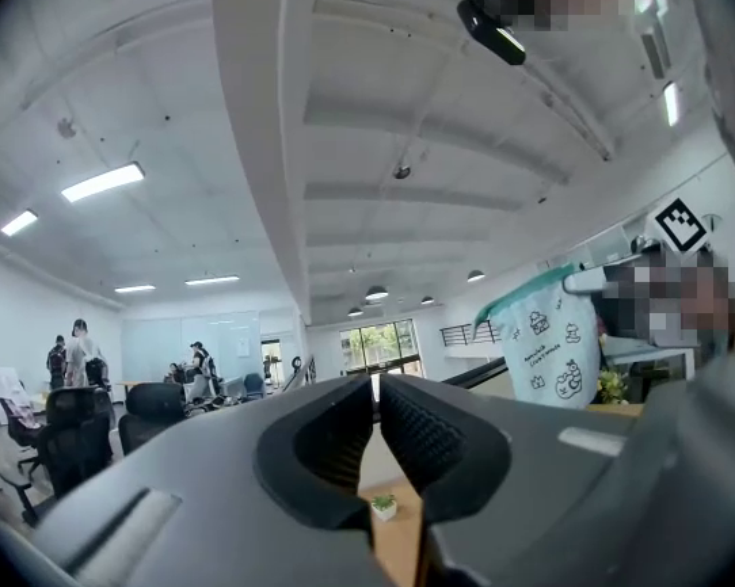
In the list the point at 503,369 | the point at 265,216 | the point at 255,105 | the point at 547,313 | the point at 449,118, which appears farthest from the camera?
the point at 449,118

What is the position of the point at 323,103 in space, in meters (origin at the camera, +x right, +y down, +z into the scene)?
(-0.525, -2.112, 1.723)

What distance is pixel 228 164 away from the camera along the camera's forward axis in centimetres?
220.1

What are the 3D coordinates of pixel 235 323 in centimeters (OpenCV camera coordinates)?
(-334.3, 79.8, 471.9)

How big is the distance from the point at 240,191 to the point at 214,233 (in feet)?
4.579

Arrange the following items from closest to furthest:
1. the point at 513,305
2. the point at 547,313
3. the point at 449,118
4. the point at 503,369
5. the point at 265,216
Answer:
1. the point at 547,313
2. the point at 513,305
3. the point at 503,369
4. the point at 265,216
5. the point at 449,118

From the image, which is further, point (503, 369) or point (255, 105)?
point (503, 369)

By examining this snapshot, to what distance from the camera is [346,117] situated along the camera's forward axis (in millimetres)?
1867

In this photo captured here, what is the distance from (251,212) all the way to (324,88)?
8.116 ft

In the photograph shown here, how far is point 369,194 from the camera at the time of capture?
11.189 feet

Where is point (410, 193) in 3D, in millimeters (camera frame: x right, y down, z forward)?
(810, -1919, 3573)

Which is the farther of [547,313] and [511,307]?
[511,307]

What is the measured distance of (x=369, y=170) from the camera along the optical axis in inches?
114.06

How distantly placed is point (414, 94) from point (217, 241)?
4480 mm

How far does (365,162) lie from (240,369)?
17.065ft

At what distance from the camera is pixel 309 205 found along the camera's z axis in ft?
11.143

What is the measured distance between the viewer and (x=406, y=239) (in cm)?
495.0

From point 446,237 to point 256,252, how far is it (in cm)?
484.8

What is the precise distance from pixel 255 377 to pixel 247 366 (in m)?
0.330

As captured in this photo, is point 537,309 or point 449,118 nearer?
point 537,309

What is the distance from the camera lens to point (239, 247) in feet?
13.728

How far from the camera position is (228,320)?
467.5 cm

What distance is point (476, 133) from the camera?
2251 millimetres
